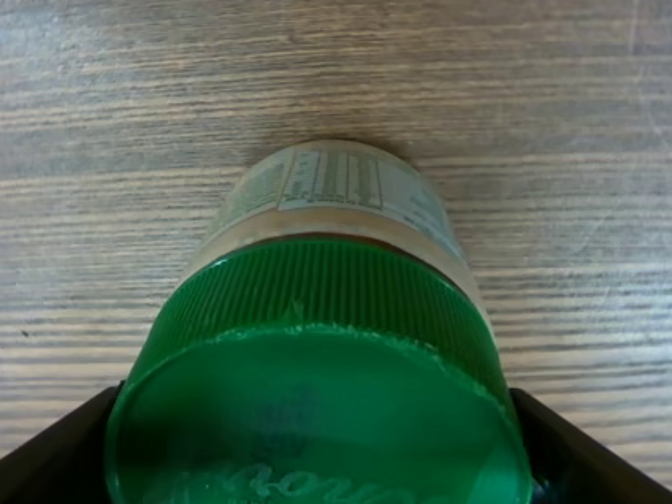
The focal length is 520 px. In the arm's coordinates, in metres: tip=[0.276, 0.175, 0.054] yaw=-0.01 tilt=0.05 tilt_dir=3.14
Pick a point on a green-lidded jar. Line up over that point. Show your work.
Green-lidded jar: at (314, 398)
Where the gripper would land: (328, 248)
Gap right in the picture ≈ 0.002 m
Gap up in the picture ≈ 0.022 m (measured parallel to the ground, though from here the point appears below the landing spot)
Picture right, in the arm's axes = (cos(yaw), sin(yaw)) = (cos(-0.01), sin(-0.01)) = (1.000, -0.010)
Picture up, in the arm's axes = (-sin(yaw), cos(yaw)) = (0.010, 1.000)
Move = gap right × picture right + gap up × picture up = 0.002 × (1.000, -0.010) + 0.022 × (0.010, 1.000) = (0.002, 0.022) m
Target = tip + move = (0.276, 0.175) + (0.002, 0.022) = (0.278, 0.197) m
Distance to move = √(0.002² + 0.022²) = 0.022 m
Already lined up (within 0.02 m)? 0.022 ≥ 0.02, so no
